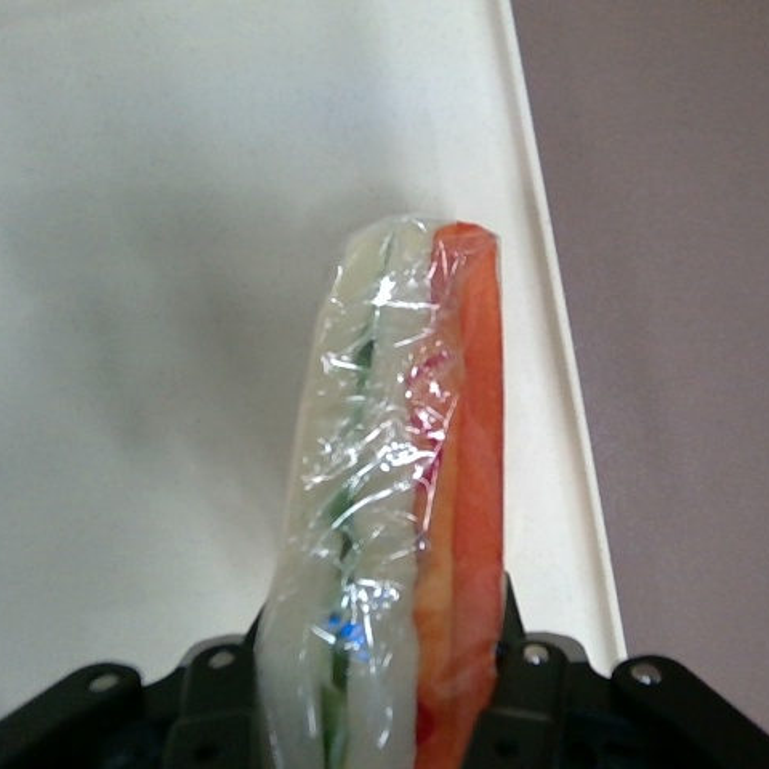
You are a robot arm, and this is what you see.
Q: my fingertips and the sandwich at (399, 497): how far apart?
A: Roughly 5.0 cm
